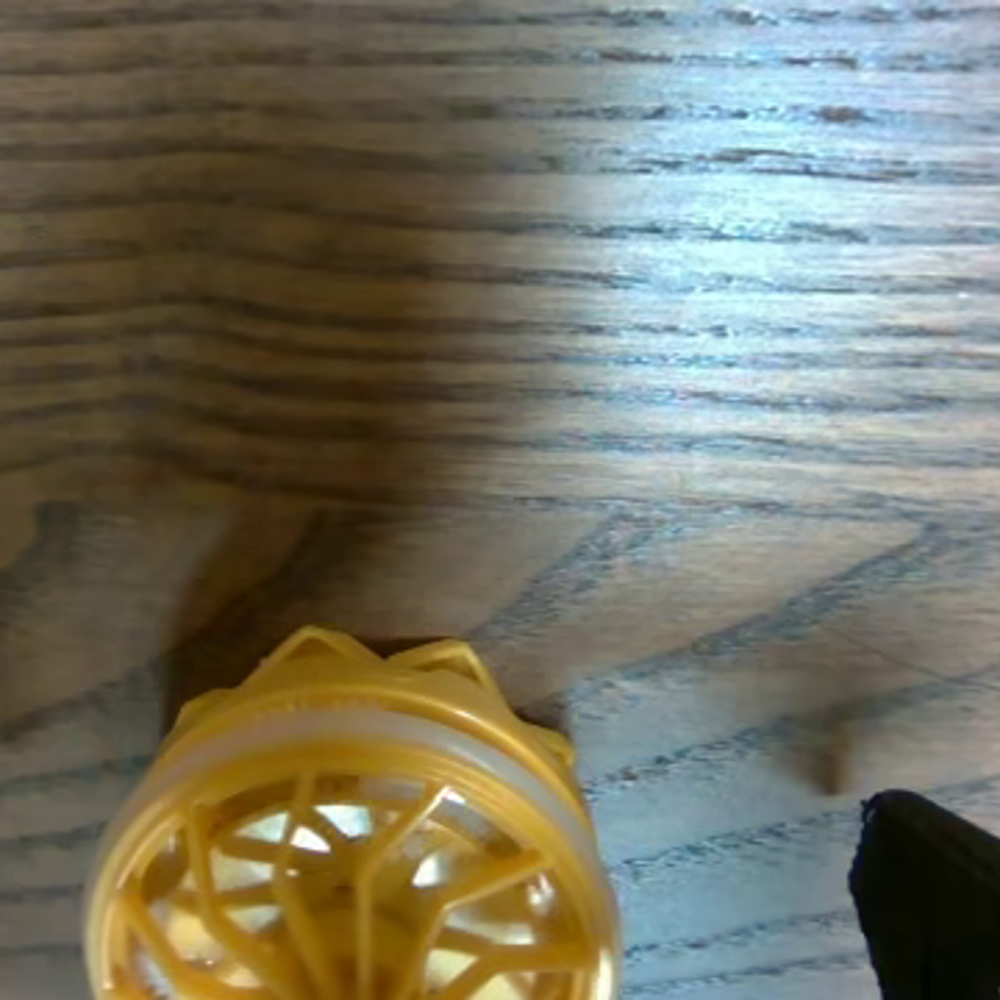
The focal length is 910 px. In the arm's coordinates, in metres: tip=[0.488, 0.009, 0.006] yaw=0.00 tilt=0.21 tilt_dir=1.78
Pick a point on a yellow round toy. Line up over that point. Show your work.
Yellow round toy: pixel (348, 851)
Spot straight below the gripper: (412, 822)
Error right in the picture: about -0.005 m
Error up in the picture: about 0.006 m, after correcting for the viewing angle (in raw pixels, the point is below the landing spot)
Picture right, in the arm's axes = (cos(yaw), sin(yaw)) = (cos(0.00), sin(0.00)) = (1.000, 0.000)
Picture up, in the arm's axes = (-sin(yaw), cos(yaw)) = (0.000, 1.000)
Move = error right * picture right + error up * picture up = -0.005 * (1.000, 0.000) + 0.006 * (0.000, 1.000) = (-0.005, 0.006) m
Goal = tip + move = (0.488, 0.009) + (-0.005, 0.006) = (0.483, 0.015) m
Length of the move = sqrt((-0.005)^2 + 0.006^2) = 0.008 m
Lined up already (within 0.02 m)? 0.008 < 0.02, so yes
